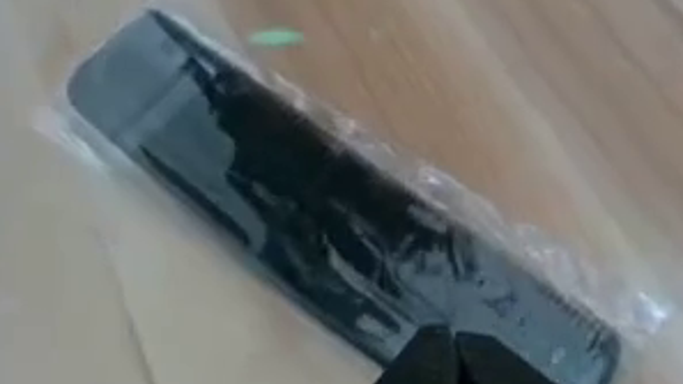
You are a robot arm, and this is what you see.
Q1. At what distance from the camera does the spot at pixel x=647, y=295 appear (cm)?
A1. 12 cm

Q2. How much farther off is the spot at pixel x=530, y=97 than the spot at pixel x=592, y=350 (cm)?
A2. 2 cm

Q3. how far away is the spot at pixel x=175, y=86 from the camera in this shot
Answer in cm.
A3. 16 cm

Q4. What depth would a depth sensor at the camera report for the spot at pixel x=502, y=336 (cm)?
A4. 12 cm

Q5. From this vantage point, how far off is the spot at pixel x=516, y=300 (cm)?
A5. 13 cm

